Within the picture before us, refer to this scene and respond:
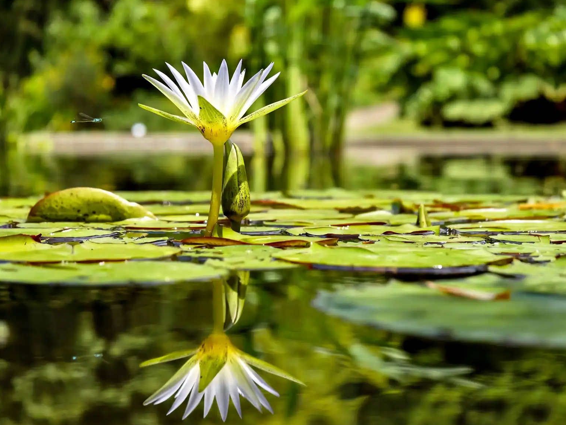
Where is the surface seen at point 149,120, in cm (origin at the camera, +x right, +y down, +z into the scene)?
(-192, -132, 1361)

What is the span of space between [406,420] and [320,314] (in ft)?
1.68

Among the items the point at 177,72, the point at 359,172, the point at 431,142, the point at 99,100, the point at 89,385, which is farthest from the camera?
the point at 99,100

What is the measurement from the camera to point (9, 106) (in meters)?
10.3

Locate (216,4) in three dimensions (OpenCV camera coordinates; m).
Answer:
(-1.18, -3.68, 16.72)

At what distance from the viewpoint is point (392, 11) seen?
8.74m

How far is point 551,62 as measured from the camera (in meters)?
11.6

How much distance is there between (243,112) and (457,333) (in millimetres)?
997

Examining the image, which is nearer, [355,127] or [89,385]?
[89,385]

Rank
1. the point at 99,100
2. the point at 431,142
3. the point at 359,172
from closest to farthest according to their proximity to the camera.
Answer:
the point at 359,172, the point at 431,142, the point at 99,100

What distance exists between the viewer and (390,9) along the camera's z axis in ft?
28.4

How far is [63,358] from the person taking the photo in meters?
1.12

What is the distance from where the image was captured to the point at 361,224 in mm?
2455

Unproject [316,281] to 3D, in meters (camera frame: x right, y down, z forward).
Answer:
(0.06, 0.13, 1.71)

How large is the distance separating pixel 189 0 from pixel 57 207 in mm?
15536

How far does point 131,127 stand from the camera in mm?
13338

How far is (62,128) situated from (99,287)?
12266mm

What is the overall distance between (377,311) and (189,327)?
0.88 ft

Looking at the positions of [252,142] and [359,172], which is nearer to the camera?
[359,172]

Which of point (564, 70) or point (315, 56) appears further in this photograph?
point (564, 70)

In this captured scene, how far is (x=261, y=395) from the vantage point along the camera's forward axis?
97 cm

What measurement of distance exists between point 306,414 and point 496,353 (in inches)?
13.3

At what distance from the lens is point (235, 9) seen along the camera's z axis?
16490mm
